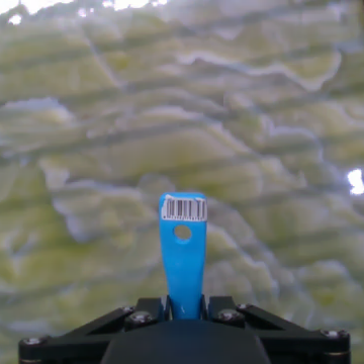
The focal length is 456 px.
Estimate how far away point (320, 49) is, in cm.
39.6
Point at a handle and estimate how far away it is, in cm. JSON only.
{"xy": [183, 252], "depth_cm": 15.6}
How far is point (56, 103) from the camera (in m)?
0.396
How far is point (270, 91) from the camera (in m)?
0.396
